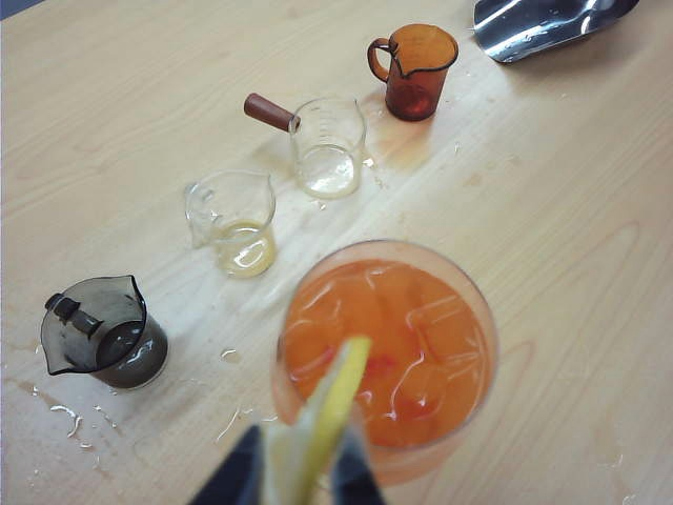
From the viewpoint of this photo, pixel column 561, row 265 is 382 millimeters away.
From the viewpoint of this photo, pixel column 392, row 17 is 517 millimeters away.
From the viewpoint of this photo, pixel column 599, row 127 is 455 millimeters away.
